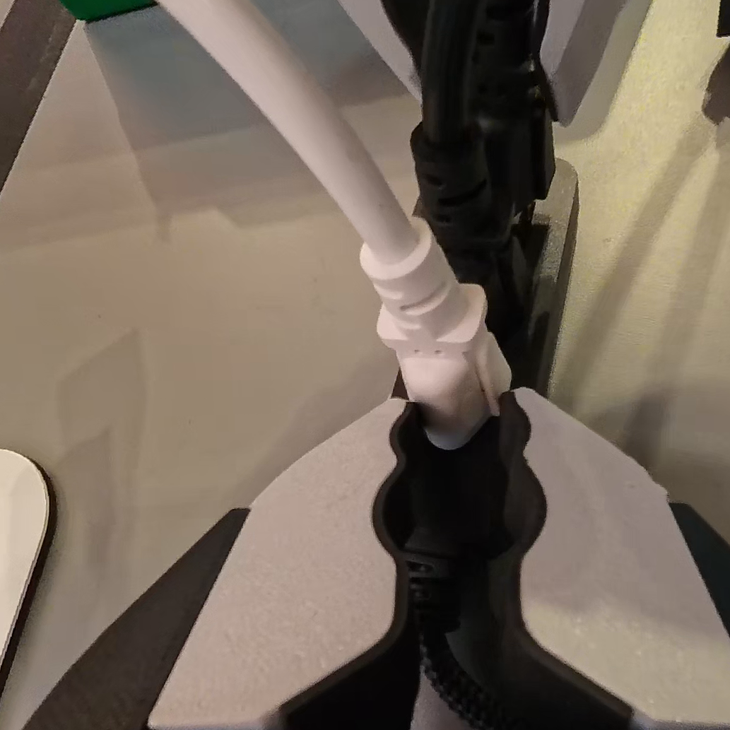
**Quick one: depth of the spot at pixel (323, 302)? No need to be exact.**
21 centimetres

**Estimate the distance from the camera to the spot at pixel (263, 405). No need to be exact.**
20 centimetres

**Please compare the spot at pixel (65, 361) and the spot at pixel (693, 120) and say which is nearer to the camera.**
the spot at pixel (693, 120)

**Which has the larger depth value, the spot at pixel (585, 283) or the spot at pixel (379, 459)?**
the spot at pixel (585, 283)

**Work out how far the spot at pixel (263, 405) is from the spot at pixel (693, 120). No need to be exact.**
18 centimetres

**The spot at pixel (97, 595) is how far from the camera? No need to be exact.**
18 centimetres

